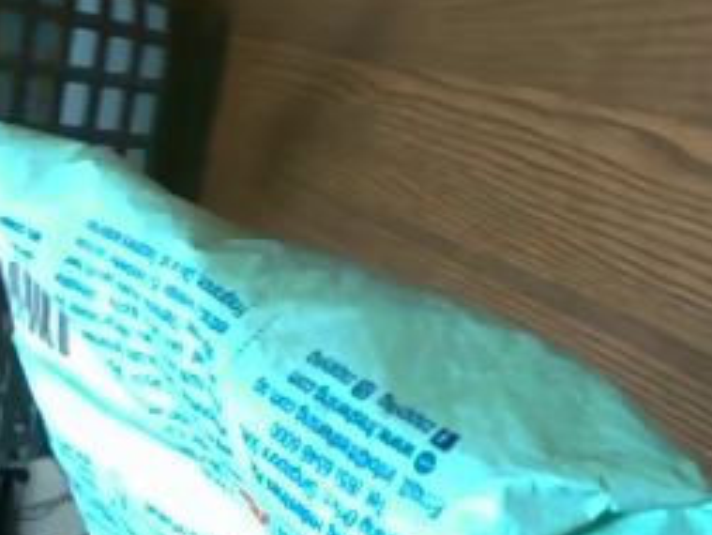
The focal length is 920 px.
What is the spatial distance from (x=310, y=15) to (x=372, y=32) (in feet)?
0.223

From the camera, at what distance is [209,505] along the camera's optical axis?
0.324 ft

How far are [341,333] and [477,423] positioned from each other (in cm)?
1.7

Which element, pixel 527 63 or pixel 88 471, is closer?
pixel 88 471

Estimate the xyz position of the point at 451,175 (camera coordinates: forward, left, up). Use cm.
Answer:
(42.2, -4.5, 4.2)

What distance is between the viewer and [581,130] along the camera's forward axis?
0.359 meters

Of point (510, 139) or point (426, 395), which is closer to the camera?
point (426, 395)

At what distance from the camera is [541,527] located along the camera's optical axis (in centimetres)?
6.6

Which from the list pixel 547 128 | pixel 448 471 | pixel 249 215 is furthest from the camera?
pixel 249 215

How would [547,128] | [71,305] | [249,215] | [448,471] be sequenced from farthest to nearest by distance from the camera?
[249,215] > [547,128] > [71,305] > [448,471]

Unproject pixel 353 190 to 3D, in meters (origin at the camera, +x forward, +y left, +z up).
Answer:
(0.489, 0.001, 0.041)

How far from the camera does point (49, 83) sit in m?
0.556

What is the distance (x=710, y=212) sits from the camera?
307 mm

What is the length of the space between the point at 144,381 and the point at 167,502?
0.015m

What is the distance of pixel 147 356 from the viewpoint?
99mm

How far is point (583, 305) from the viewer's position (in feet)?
1.154

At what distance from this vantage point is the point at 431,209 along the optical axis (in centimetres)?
43.3

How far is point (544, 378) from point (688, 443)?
0.843ft

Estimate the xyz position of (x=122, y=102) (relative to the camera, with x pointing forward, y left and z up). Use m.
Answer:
(0.589, 0.146, 0.104)

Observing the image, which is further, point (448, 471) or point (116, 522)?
point (116, 522)

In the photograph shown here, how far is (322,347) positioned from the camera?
3.19 inches

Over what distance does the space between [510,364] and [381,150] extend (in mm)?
398

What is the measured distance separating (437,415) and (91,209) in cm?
5.7
